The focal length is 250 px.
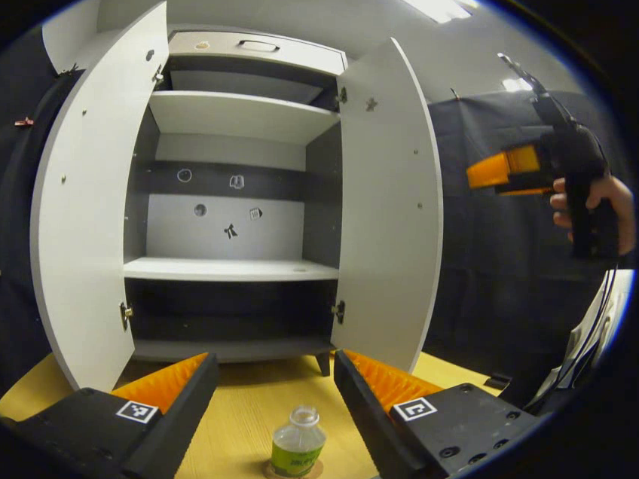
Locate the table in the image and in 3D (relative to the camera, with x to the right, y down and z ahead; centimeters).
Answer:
(245, 419), at (-13.4, 44.8, 36.6)

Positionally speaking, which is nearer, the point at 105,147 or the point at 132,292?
the point at 105,147

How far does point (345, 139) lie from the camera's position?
0.540m

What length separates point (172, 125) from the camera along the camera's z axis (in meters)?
0.530

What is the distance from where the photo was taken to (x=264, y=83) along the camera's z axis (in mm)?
582

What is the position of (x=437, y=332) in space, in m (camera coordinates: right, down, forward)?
(0.700, 0.584, 1.169)

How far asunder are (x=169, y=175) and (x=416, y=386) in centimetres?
77.0

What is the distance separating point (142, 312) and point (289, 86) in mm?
912

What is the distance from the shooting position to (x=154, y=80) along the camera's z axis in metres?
0.328

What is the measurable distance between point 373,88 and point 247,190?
50.1cm

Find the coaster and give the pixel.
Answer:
[313, 474]

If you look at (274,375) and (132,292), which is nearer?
(132,292)

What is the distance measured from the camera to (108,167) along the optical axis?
0.246m

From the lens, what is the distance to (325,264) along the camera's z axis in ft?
2.111

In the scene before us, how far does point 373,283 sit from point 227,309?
19.33 inches

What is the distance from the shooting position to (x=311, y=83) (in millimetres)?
596

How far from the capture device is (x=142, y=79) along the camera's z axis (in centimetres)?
26.2

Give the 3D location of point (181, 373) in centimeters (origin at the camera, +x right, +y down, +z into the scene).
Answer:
(-7.1, 8.5, 9.7)

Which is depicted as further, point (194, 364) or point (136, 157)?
point (136, 157)
